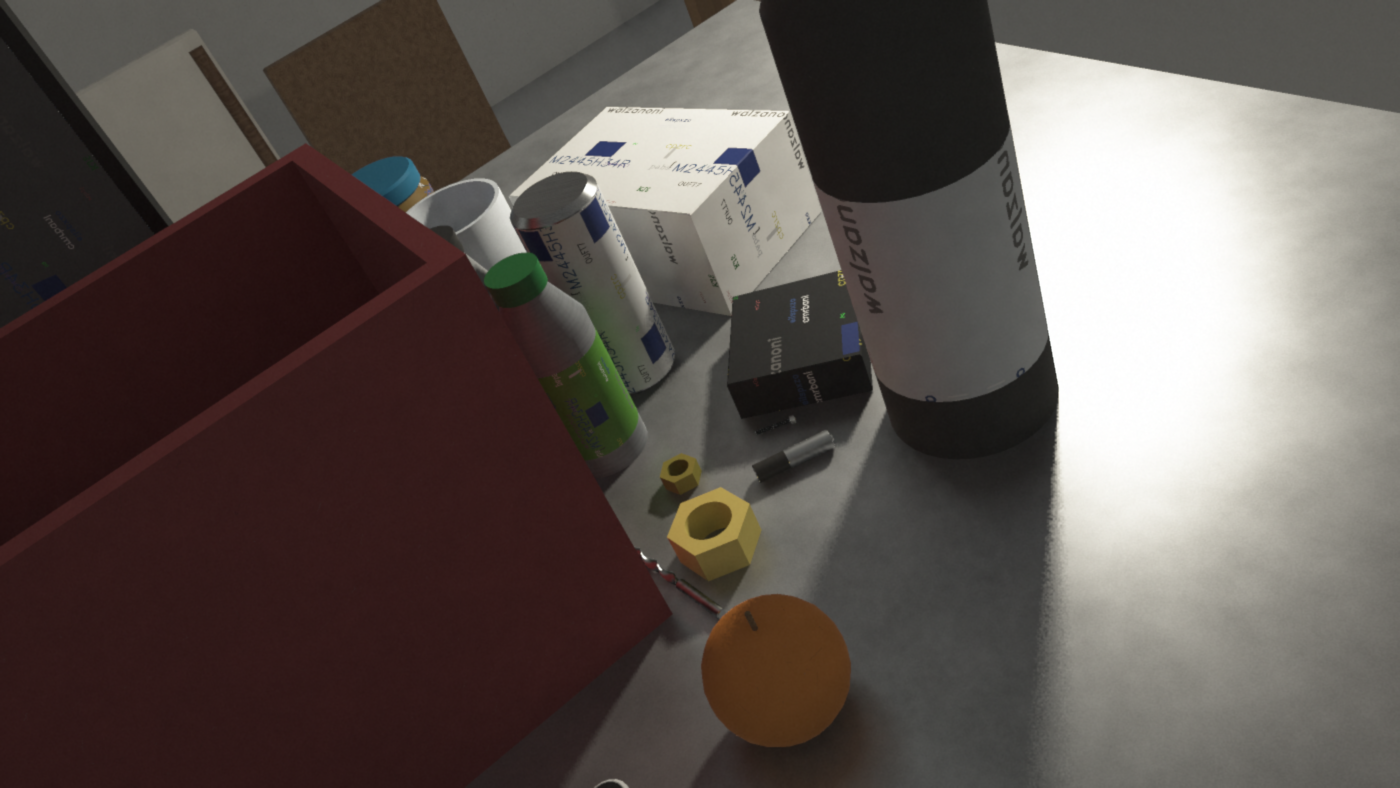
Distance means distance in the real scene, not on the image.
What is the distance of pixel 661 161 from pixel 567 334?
0.192 meters

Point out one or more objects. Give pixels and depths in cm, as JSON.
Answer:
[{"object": "can", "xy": [595, 272], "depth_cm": 62.5}, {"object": "box", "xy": [696, 195], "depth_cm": 67.6}]

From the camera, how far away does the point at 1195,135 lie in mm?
686

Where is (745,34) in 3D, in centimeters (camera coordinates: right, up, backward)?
(4.2, 33.4, -103.7)

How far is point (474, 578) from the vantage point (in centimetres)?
46.7

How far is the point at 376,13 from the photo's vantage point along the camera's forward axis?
224.8 centimetres

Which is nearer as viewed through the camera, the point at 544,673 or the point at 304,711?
the point at 304,711

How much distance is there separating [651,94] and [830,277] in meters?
0.422

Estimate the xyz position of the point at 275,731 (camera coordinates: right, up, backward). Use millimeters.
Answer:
(-168, -133, -441)

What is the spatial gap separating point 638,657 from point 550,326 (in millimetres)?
174

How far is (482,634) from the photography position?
1.579 feet

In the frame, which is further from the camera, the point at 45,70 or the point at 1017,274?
the point at 45,70

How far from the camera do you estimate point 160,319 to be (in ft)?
1.770

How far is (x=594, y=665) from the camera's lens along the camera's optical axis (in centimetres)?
52.6

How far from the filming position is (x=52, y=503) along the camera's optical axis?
0.543 metres

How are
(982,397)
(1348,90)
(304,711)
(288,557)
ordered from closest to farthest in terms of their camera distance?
(288,557), (304,711), (982,397), (1348,90)

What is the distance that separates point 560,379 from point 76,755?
11.00 inches

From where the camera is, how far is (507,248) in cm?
71.6
